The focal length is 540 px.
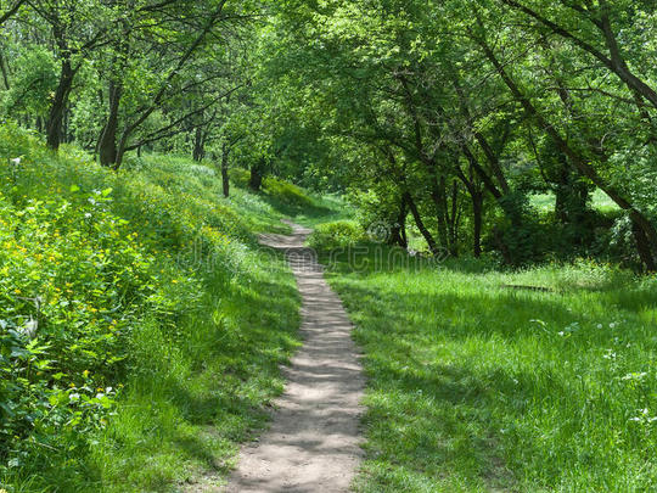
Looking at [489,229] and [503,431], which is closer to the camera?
[503,431]

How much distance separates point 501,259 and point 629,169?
20.0 feet

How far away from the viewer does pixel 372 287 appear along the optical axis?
13159 mm

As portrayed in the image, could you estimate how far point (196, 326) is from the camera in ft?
24.5

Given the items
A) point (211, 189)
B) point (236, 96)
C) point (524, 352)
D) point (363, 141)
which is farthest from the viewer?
point (211, 189)

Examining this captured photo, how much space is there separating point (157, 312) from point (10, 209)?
7.00 feet

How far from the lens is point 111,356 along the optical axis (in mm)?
5614

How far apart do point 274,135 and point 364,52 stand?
591 cm

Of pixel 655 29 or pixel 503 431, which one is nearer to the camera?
pixel 503 431

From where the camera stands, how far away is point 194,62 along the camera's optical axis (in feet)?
63.5

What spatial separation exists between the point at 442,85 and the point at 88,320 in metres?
12.9

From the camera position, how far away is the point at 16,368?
4.09 meters

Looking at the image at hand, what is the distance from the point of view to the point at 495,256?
19110mm

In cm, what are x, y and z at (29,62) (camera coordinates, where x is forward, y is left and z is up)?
(2744, 1518, 933)

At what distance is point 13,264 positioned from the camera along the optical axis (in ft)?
15.8

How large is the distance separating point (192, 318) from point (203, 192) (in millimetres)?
18645

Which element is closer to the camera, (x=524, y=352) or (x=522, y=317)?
(x=524, y=352)

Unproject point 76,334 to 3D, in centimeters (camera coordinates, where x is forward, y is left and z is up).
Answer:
(505, 236, -82)

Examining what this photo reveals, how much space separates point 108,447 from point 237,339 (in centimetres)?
369

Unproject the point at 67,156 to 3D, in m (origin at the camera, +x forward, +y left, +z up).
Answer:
(13.79, 6.66, 2.30)

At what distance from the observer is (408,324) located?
9.67 meters

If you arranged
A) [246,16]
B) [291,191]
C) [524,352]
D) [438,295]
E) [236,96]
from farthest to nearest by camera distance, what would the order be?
[291,191], [236,96], [246,16], [438,295], [524,352]

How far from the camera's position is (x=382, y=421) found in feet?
18.9
